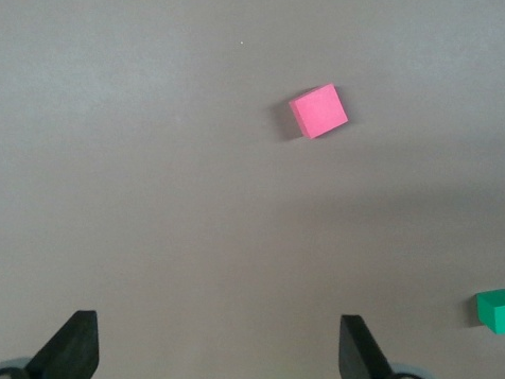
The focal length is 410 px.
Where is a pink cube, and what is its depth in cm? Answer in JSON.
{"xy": [318, 108], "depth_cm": 58.0}
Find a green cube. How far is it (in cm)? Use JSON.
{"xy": [500, 309], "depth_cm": 65.5}
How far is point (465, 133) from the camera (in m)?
0.651
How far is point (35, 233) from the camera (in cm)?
66.6
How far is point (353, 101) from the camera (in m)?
0.638
